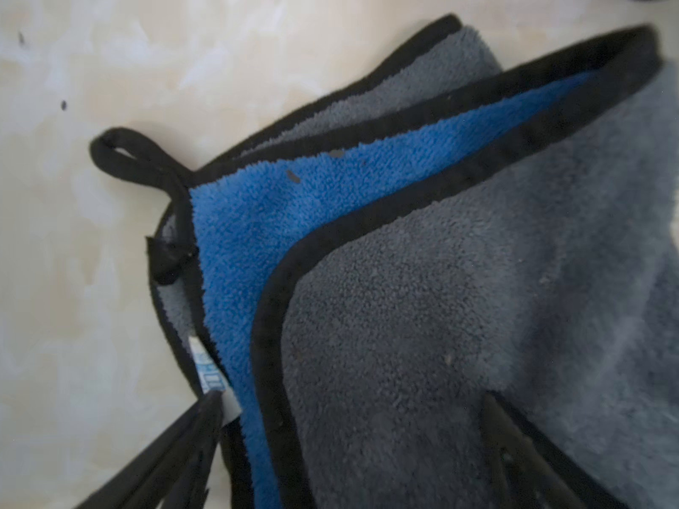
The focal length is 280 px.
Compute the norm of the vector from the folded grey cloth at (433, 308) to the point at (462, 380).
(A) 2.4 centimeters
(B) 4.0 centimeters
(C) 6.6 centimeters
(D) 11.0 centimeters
A
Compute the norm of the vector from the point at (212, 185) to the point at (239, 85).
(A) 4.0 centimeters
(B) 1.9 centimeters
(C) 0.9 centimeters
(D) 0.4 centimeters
A
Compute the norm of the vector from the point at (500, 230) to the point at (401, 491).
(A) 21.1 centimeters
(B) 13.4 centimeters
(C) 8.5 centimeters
C
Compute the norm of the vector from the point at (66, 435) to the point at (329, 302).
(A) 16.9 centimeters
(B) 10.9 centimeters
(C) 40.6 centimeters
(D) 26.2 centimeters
B
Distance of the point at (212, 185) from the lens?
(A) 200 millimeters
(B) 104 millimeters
B
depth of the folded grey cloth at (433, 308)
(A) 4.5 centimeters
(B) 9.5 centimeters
B
